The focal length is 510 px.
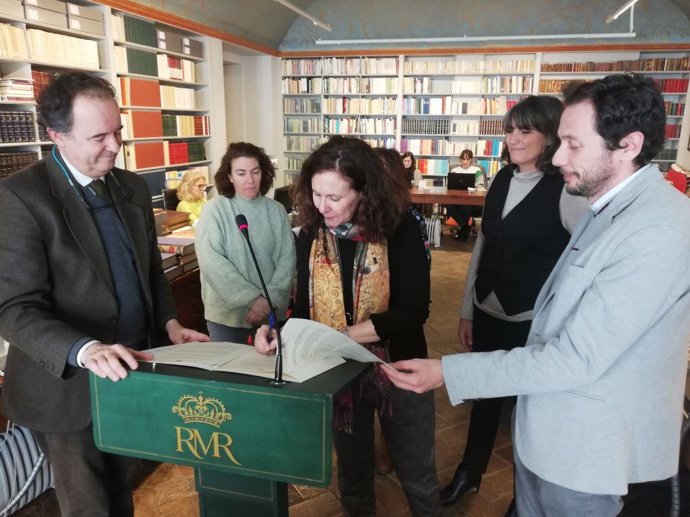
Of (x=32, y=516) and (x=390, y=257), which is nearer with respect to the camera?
(x=390, y=257)

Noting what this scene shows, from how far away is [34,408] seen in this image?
57.7 inches

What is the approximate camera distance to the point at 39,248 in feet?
4.43

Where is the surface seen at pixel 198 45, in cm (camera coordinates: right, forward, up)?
(-204, 709, 296)

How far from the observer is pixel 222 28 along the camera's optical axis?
7.60 meters

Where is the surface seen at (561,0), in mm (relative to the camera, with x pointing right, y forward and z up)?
(3554, 8364, 4232)

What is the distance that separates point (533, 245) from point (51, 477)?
97.5 inches

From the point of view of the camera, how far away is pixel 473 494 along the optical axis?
2485 mm

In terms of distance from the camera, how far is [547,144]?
82.1 inches

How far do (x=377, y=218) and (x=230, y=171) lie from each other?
1.40 meters

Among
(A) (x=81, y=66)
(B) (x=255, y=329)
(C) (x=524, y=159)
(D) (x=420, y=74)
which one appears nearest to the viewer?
(C) (x=524, y=159)

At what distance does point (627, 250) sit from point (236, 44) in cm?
806

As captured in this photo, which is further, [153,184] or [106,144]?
[153,184]

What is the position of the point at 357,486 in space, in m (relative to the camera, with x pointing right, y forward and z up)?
(0.05, 1.90, -0.86)

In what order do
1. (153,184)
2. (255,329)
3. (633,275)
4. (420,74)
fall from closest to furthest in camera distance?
(633,275) → (255,329) → (153,184) → (420,74)

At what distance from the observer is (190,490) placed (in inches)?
98.3

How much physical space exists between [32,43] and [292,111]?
5549 mm

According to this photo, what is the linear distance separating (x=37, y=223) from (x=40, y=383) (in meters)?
0.47

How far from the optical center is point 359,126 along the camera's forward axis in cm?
946

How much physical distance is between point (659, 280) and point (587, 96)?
45cm

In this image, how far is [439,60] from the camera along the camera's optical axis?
9135 millimetres

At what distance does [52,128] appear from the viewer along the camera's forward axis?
142cm

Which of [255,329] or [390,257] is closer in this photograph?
[390,257]
